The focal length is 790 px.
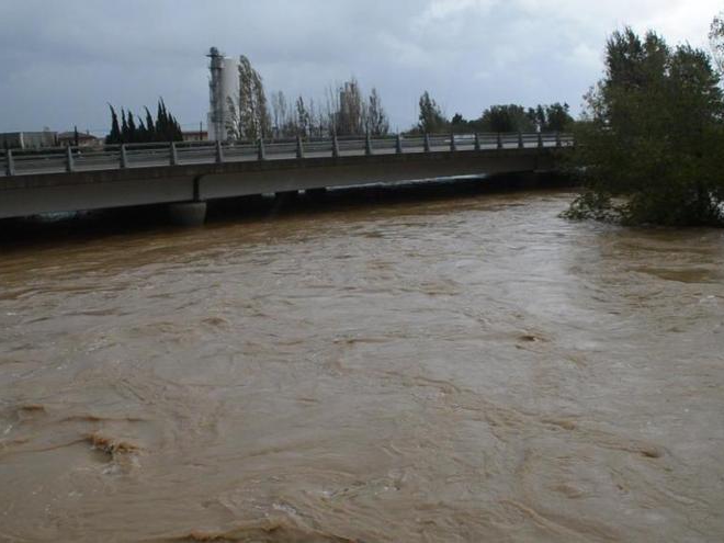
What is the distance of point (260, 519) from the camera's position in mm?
6289

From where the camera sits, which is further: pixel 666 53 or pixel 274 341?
pixel 666 53

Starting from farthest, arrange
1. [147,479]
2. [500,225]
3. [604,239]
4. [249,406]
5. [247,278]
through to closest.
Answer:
[500,225], [604,239], [247,278], [249,406], [147,479]

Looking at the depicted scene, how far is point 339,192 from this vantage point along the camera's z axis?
48.4 m

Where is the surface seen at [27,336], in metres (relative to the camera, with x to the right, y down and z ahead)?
(-5.71, 1.11, 13.39)

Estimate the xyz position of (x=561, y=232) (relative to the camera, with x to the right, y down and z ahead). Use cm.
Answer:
(673, -133, 2657)

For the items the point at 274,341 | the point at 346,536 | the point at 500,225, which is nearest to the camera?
the point at 346,536

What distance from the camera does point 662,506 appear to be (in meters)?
6.31

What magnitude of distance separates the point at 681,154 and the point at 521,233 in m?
5.71

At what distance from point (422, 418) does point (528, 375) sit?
2.00 metres

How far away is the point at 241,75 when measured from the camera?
71.1 metres

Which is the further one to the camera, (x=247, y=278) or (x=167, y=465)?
(x=247, y=278)

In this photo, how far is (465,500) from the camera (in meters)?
6.55

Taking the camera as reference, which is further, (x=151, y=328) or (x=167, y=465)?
(x=151, y=328)

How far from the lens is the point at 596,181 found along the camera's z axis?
29.2m

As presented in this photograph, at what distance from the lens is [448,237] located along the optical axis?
26.3 metres

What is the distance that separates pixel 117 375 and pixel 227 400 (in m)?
2.12

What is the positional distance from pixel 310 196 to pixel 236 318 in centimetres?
3155

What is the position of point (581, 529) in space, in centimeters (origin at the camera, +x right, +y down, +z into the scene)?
(169, 198, 604)

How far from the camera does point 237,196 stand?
38.1 meters

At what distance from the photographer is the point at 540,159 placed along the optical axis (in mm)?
50815

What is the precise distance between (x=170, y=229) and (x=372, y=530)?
27944 millimetres

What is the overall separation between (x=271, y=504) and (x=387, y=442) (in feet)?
5.44
